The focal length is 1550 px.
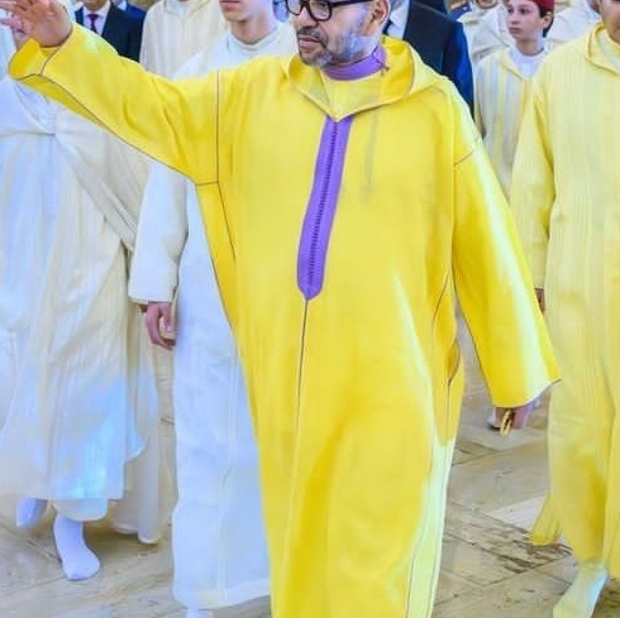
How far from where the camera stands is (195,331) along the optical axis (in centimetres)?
324

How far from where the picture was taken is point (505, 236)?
8.83 ft

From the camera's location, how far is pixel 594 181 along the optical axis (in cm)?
355

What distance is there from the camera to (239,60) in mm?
3494

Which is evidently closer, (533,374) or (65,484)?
(533,374)

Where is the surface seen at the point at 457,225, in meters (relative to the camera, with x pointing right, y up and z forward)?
(0.25, 0.14, 2.66)

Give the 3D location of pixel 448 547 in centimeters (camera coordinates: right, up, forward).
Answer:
(36, -62, 407)

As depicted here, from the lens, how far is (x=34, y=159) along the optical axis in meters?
3.93

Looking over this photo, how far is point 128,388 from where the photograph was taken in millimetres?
3973

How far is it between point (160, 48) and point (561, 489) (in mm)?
4637

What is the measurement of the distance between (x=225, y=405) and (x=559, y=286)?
90 centimetres

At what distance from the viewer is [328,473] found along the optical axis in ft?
8.55

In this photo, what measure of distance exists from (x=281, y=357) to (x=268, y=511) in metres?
0.28

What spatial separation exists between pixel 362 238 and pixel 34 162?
5.21ft

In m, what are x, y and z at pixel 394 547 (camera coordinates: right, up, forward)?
(0.14, -0.39, 2.57)

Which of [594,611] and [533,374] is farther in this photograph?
[594,611]

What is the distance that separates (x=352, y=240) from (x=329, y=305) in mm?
114

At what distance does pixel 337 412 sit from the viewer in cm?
258

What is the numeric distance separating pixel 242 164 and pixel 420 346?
0.44 meters

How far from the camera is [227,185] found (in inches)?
106

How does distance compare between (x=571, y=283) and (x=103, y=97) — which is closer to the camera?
(x=103, y=97)
